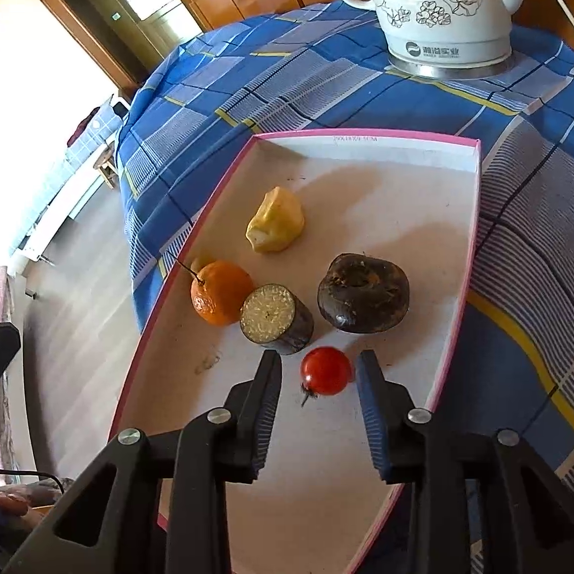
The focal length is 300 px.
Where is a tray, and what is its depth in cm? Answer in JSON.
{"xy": [364, 138], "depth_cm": 20.0}
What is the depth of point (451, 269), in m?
0.162
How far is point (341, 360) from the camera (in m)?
0.145
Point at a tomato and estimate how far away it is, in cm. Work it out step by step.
Pixel: (327, 371)
Edge pixels: (315, 347), (330, 396)
Apparent span = sqrt((330 - 315)^2 + (396 - 347)^2) = 51 px
Real span ≈ 2.5 cm
Distance from the camera = focal length * real span / apparent span = 300 * 2.5 / 51 = 14.7 cm
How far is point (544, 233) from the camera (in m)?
0.143
